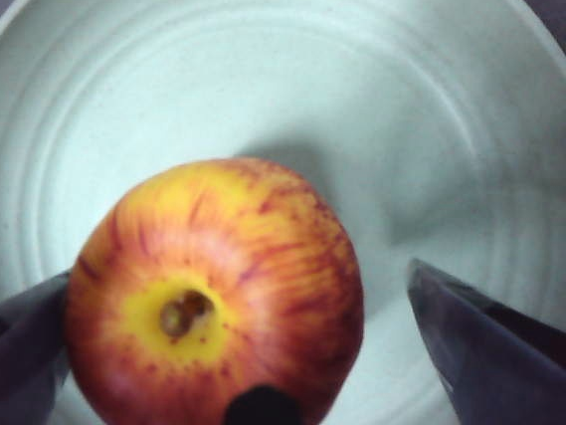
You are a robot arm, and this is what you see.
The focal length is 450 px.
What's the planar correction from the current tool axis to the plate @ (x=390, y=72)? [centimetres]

right by 4.3 cm, up by 5.4 cm

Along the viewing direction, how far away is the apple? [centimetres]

8.6 cm

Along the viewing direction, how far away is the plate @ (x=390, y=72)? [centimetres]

14.2 cm

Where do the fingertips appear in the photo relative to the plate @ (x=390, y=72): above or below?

below

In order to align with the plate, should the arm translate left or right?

right

